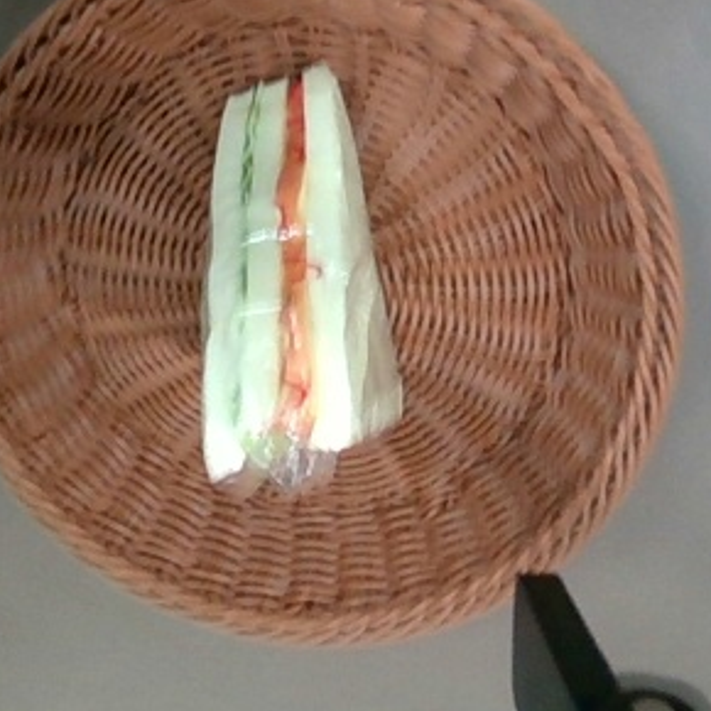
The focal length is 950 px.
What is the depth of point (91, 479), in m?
0.414
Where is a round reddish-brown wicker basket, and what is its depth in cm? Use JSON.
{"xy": [50, 425], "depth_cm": 41.1}
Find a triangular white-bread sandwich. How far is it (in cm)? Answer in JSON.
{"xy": [290, 283], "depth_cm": 32.2}
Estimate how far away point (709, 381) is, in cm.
41.5
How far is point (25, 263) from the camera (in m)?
0.407
